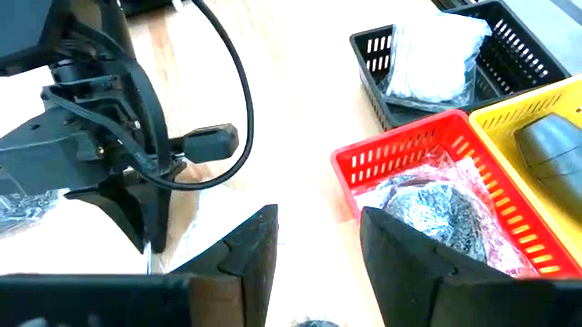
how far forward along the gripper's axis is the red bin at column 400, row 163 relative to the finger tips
The red bin at column 400, row 163 is 5.8 inches ahead.

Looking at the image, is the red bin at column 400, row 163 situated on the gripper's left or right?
Confirmed: right.

